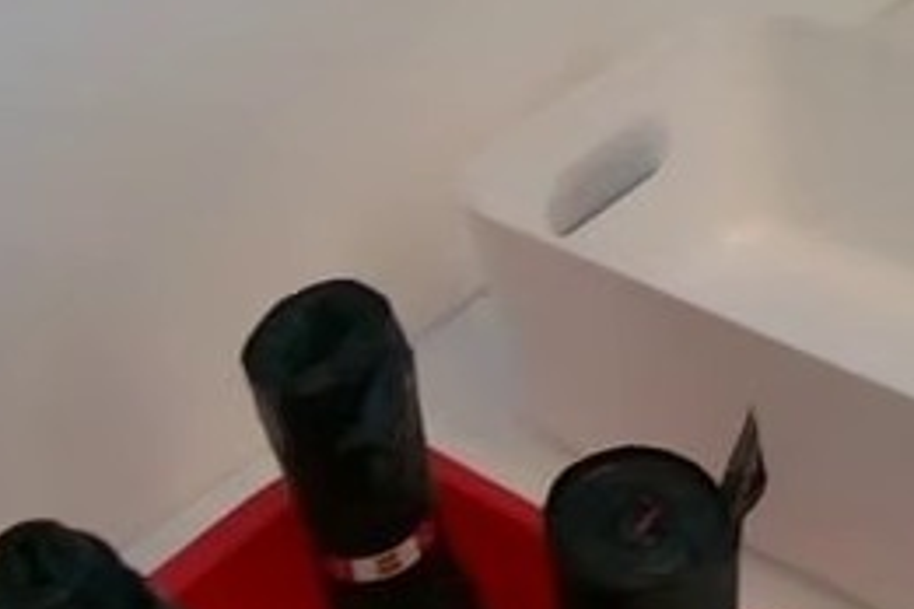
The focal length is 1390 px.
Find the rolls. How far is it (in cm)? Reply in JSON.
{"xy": [337, 428], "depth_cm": 36.3}
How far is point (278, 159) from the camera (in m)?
0.53
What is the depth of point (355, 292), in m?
0.38
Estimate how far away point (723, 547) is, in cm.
30.7
